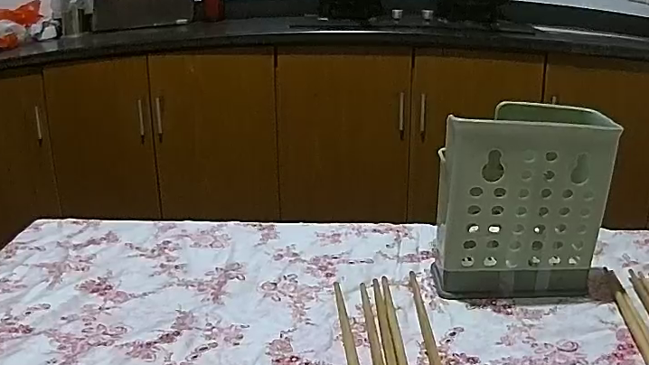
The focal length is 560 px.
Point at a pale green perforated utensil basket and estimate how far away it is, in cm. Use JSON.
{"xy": [527, 174], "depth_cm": 38.3}
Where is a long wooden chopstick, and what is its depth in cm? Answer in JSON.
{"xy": [346, 330], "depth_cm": 38.3}
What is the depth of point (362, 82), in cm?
147.8
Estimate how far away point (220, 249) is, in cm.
50.1
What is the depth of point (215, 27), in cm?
162.4
